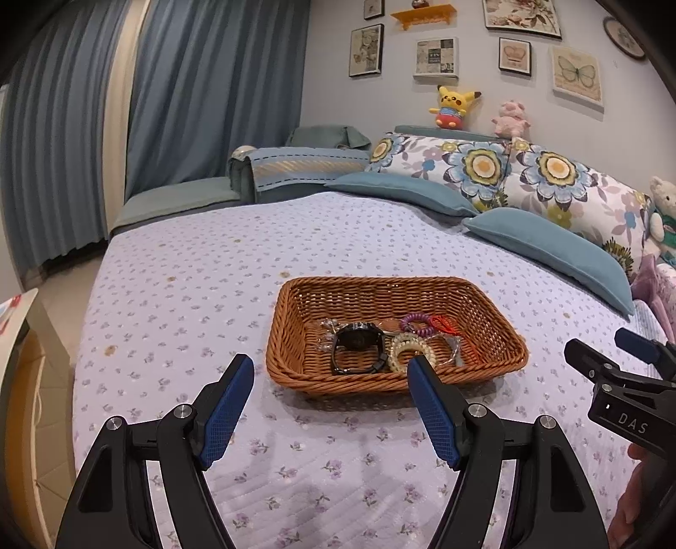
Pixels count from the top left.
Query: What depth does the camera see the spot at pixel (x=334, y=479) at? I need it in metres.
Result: 0.175 metres.
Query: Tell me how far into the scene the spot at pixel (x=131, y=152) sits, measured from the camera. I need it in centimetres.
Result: 126.3 centimetres.
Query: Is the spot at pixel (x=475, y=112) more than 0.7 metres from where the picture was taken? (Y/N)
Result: Y.
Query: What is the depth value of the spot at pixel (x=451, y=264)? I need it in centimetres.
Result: 59.0 centimetres.
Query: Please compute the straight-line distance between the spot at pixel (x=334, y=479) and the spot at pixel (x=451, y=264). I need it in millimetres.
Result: 552 millimetres.
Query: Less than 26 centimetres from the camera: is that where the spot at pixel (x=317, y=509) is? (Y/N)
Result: Y.
